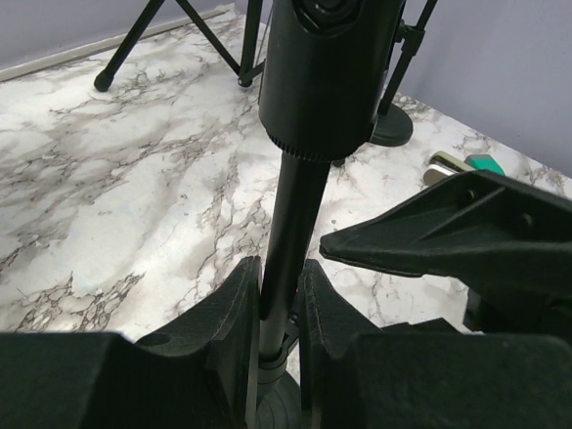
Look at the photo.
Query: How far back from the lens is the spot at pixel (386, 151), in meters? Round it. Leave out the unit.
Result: 0.55
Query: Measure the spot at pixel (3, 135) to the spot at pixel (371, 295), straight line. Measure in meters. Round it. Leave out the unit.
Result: 0.43
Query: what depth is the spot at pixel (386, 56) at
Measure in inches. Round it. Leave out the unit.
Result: 3
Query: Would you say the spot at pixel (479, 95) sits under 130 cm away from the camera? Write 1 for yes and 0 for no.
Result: 1
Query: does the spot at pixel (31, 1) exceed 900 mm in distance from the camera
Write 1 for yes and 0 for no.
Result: 0
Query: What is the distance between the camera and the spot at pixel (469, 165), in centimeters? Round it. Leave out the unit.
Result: 55
